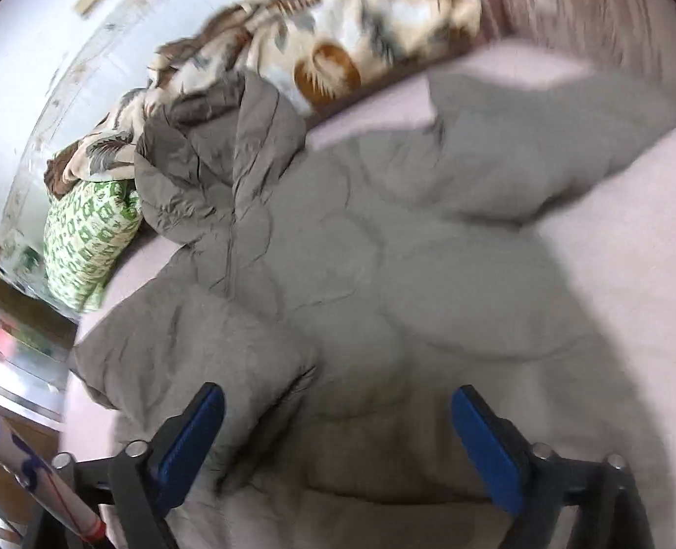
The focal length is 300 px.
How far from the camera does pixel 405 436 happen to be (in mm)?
133

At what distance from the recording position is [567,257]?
168 millimetres

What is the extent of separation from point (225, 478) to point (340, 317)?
14.4 cm

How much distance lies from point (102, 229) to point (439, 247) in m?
0.66

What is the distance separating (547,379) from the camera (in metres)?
0.11

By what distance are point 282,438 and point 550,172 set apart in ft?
0.81

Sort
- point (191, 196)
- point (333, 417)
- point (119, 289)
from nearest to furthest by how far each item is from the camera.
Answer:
point (333, 417), point (191, 196), point (119, 289)

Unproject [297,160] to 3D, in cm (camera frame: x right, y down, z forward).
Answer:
(-5.4, -15.5, 38.5)

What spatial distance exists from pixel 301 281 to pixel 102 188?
0.55m

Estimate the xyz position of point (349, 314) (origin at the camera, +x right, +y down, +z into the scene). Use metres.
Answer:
(0.008, 0.027, 0.207)

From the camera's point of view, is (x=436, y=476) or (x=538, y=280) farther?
(x=538, y=280)

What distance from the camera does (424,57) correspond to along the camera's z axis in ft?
1.35

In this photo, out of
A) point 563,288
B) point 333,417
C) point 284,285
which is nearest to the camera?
point 563,288

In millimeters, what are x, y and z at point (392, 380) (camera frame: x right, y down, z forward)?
(30, 57, 155)

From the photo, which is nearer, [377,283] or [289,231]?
[377,283]

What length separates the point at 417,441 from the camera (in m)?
0.13

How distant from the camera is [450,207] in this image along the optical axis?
204 mm

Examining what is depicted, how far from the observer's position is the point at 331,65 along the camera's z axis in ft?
1.38

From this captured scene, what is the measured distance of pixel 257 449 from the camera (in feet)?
0.55

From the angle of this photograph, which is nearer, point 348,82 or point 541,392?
point 541,392

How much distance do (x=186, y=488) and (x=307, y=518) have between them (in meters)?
0.10

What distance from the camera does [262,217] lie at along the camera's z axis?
0.35 metres

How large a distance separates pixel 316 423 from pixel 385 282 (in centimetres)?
10.5
